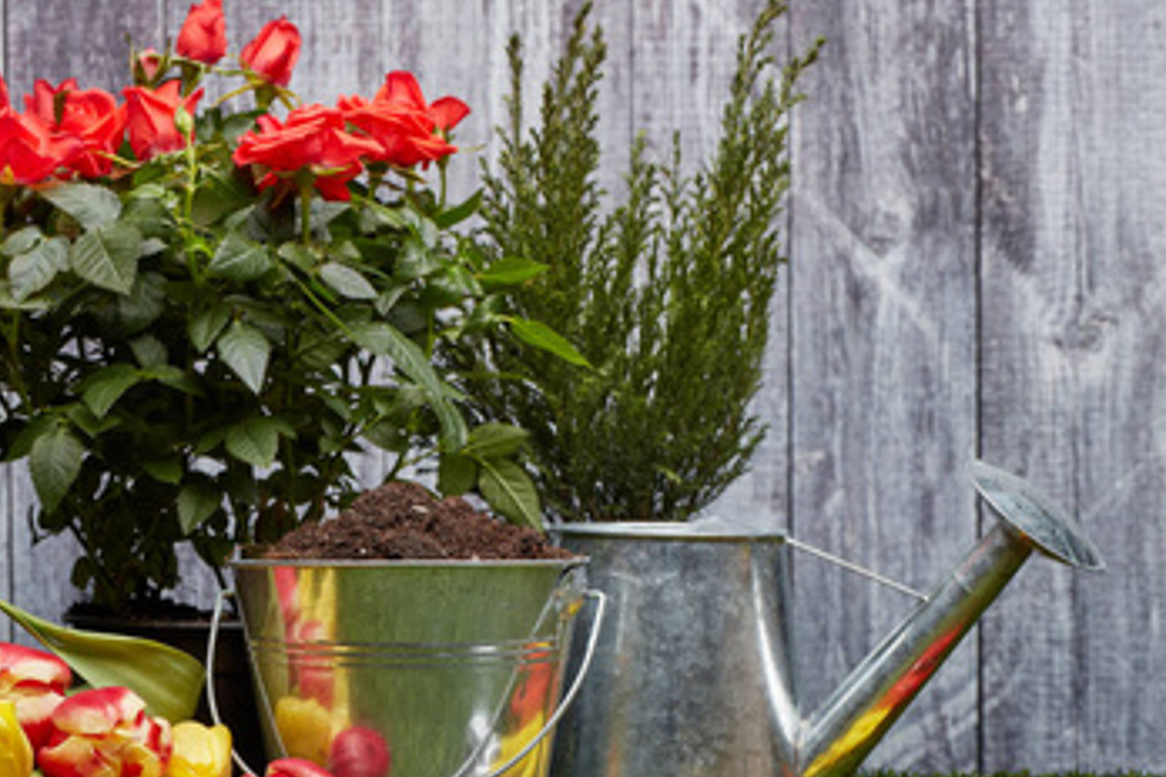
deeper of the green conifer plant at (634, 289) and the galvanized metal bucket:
the green conifer plant
